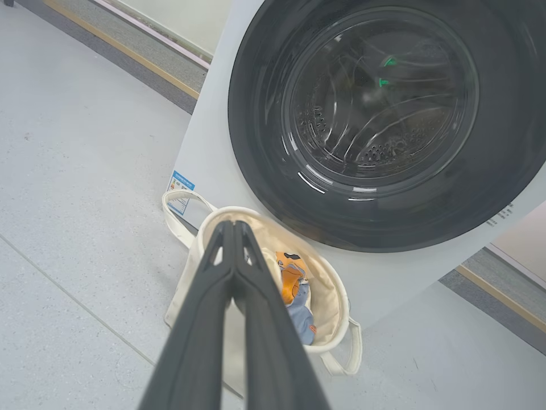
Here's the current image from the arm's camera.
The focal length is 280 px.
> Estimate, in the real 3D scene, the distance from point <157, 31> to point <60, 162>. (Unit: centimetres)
Approximately 111.0 centimetres
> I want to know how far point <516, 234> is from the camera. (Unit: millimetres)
Approximately 1419 millimetres
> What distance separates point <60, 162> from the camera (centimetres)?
Approximately 73.3 centimetres
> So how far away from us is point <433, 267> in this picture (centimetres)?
Approximately 57.6 centimetres
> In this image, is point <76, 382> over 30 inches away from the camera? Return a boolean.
False
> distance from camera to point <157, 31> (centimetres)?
Approximately 145.4 centimetres
